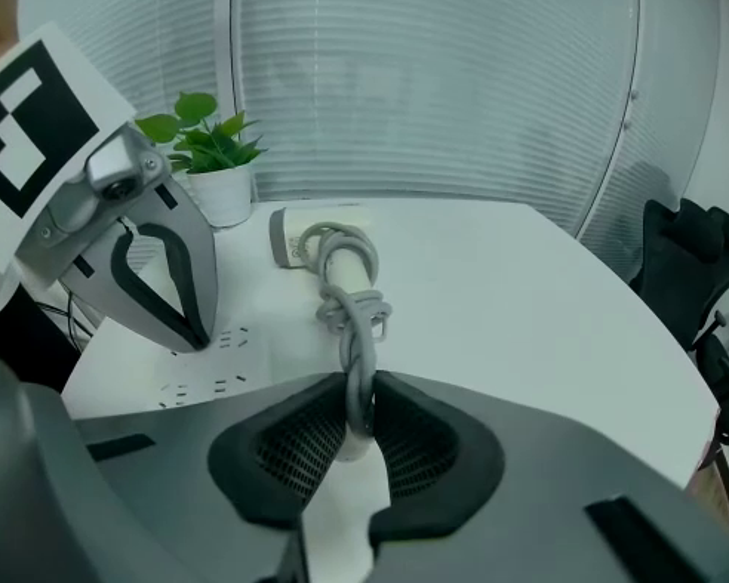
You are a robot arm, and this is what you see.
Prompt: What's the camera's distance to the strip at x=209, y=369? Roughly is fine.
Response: Looking through the camera, the strip at x=209, y=369 is about 0.14 m away.

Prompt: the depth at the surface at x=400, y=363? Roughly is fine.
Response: The depth of the surface at x=400, y=363 is 0.19 m.

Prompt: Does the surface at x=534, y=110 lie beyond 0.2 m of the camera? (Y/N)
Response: Y.

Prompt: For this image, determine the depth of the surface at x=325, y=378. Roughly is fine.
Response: The camera sees the surface at x=325, y=378 at a depth of 0.10 m.

